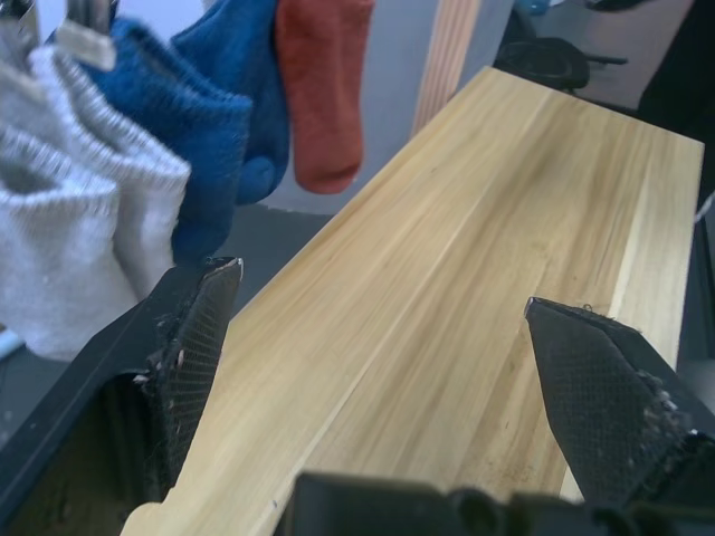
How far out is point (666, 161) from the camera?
484 mm

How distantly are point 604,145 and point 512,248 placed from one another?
22.5 centimetres

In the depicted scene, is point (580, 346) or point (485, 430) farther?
point (485, 430)

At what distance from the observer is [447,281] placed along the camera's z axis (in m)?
0.347

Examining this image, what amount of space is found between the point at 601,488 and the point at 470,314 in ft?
0.853

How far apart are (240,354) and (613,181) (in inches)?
15.67

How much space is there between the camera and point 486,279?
349 millimetres

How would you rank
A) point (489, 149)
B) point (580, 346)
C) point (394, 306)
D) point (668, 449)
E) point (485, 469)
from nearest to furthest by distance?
point (668, 449)
point (580, 346)
point (485, 469)
point (394, 306)
point (489, 149)

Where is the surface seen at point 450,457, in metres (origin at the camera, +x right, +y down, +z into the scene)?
(0.056, 0.116, 0.264)

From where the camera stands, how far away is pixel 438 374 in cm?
29.8

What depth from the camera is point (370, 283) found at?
0.344m

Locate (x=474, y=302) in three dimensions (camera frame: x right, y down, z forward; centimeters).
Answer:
(8.9, 2.8, 33.7)

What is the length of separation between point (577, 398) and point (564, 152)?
1.481ft

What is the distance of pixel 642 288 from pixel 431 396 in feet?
0.665

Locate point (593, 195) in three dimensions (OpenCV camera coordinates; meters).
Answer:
(0.229, -0.068, 0.424)

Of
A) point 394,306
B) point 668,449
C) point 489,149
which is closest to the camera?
point 668,449

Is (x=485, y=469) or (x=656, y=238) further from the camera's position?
(x=656, y=238)

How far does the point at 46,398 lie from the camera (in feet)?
0.187

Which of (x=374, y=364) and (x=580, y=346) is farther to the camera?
(x=374, y=364)

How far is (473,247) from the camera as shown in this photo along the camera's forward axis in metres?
0.368

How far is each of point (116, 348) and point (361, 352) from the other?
9.95 inches

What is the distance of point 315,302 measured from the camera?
13.05 inches

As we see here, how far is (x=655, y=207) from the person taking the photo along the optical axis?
42.4cm
